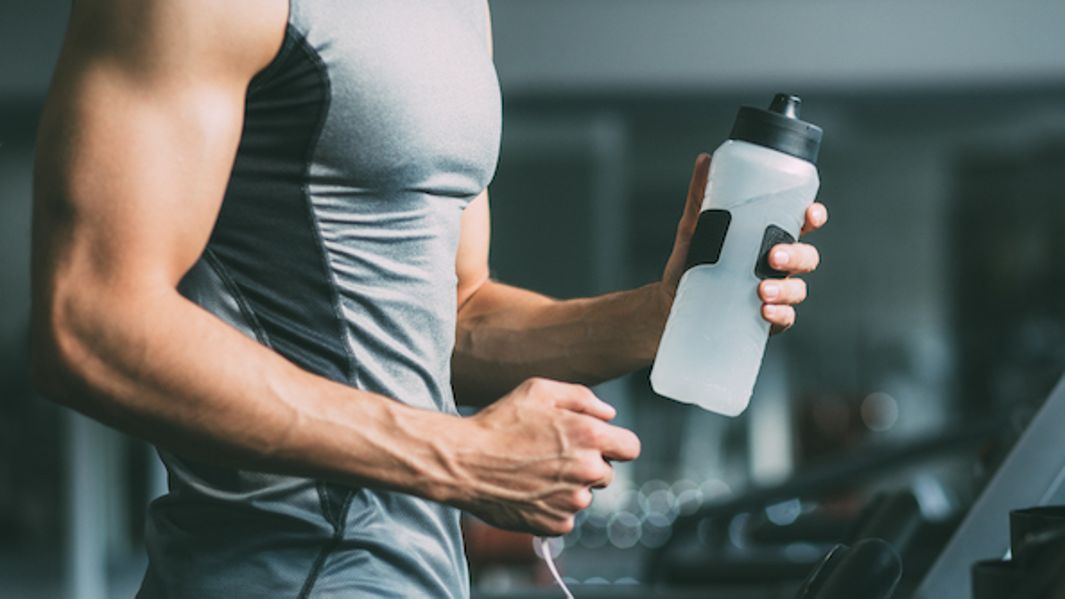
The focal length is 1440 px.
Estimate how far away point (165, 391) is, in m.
0.83
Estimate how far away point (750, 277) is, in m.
1.04
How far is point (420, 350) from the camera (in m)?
1.01
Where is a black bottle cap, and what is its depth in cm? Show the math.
Position in the image: (779, 128)
Opposite edges: (737, 117), (822, 140)
Size in the image = sqrt((822 - 737)**2 + (140 - 117)**2) = 88 px
True size ~ 6.2 cm
Distance = focal length * true size / size in the image = 1440 * 6.2 / 88 = 101.5 cm
